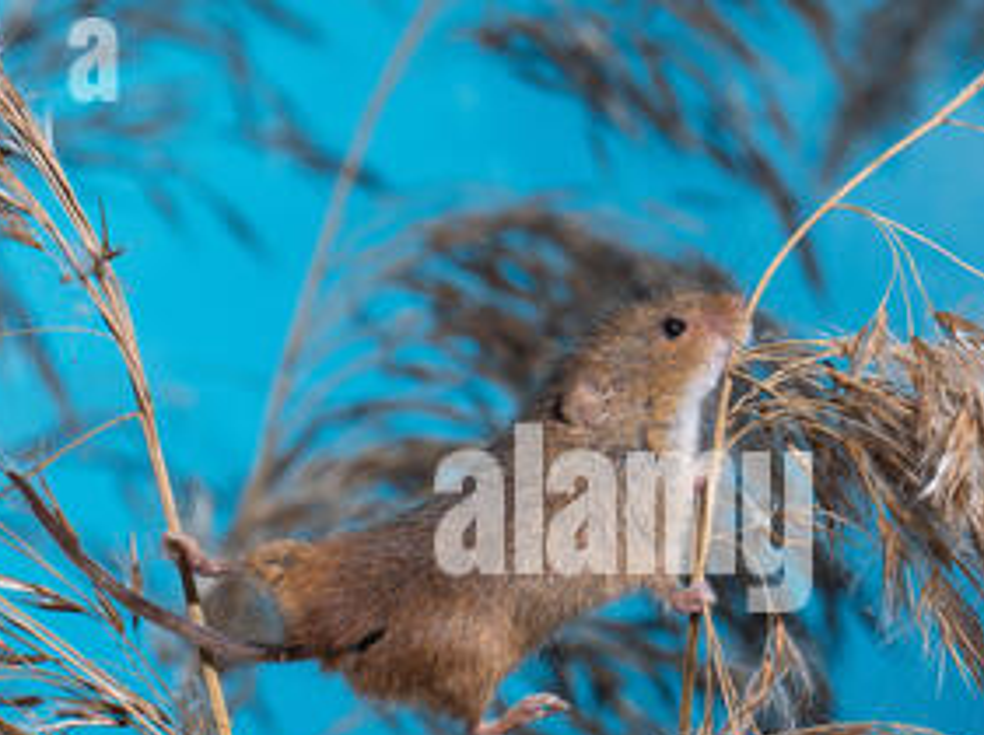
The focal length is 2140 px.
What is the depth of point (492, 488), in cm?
22.7
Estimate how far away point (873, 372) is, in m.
0.19
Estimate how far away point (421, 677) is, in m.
0.21
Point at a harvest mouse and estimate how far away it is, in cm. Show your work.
Position in the image: (474, 614)
Edge pixels: (222, 663), (747, 327)
Size in the image = sqrt((747 - 222)**2 + (663 - 327)**2) = 623 px
True size ~ 6.3 cm
Depth = focal length * true size / size in the image = 2140 * 6.3 / 623 = 21.6 cm
